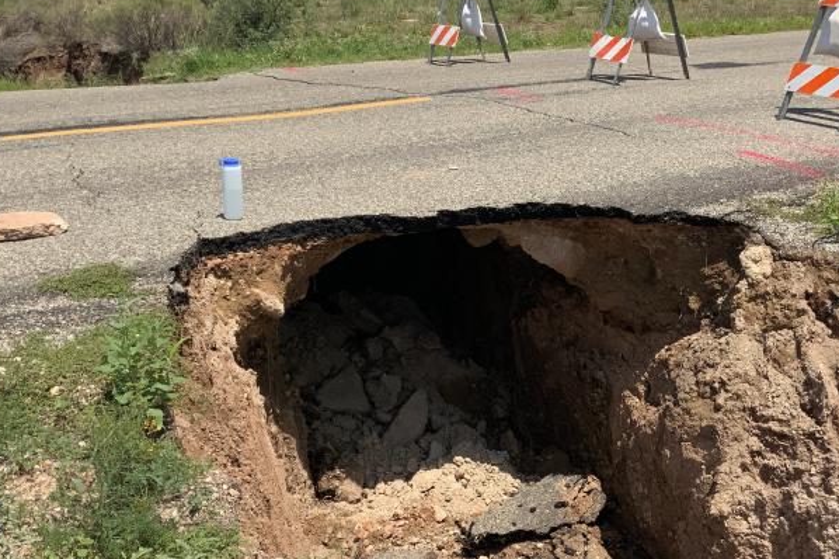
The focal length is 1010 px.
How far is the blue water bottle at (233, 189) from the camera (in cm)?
557.4
